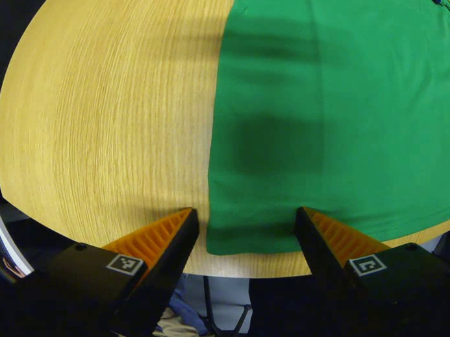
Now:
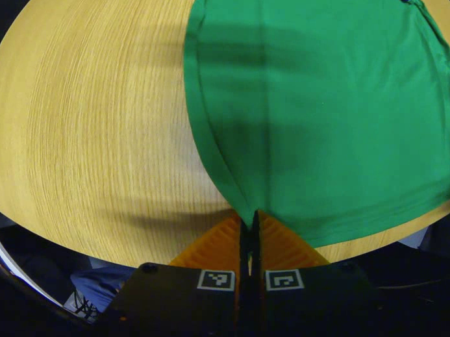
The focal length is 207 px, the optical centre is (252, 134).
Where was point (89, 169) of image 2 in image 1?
[127, 165]
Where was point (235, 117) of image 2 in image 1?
[293, 112]
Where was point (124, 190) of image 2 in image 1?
[167, 188]
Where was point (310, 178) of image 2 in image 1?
[362, 177]
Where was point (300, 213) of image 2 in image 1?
[350, 212]
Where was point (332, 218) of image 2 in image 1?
[377, 218]
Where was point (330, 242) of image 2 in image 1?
hidden
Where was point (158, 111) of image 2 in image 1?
[211, 104]
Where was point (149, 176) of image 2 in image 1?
[197, 173]
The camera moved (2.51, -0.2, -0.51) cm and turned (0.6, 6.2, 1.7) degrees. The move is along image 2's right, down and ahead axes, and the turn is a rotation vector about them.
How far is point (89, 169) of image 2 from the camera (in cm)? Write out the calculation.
Match in image 1: (127, 165)
Lens distortion: too large to triangulate
Depth ~ 13.1 cm
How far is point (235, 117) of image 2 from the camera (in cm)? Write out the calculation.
Match in image 1: (293, 112)
Lens distortion: small
With the camera's turn undone = (293, 112) rotated by (-0.6, -6.2, -1.7) degrees = (269, 114)
Disparity in x = 269 - 235 = 34 px
Pixels from centre = 269 - 252 = 17 px
Depth = (focal length * move right - pixels from centre * move ahead) / disparity = (207 * 2.51 - 17 * (-0.51)) / 34 = (519.57 - (-8.67)) / 34 = 528.24 / 34 = 15.5 cm
